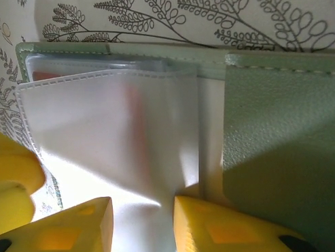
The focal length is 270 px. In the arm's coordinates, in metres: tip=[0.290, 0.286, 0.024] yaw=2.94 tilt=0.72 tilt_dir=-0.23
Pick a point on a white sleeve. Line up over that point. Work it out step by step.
White sleeve: pixel (112, 128)
Where the gripper would land: (147, 206)
Gap right in the picture: about -0.013 m
Gap up in the picture: about 0.028 m
Picture right, in the arm's axes = (cos(yaw), sin(yaw)) = (cos(2.94), sin(2.94)) = (-0.980, 0.200)
Picture up, in the arm's axes = (-sin(yaw), cos(yaw)) = (-0.200, -0.980)
Move = gap right * picture right + gap up * picture up = -0.013 * (-0.980, 0.200) + 0.028 * (-0.200, -0.980) = (0.007, -0.030) m
New position = tip + move = (0.290, 0.286) + (0.007, -0.030) = (0.297, 0.256) m
Length of the move = sqrt(0.007^2 + (-0.030)^2) = 0.031 m
Lined up before moving (within 0.02 m)? 0.031 >= 0.02, so no
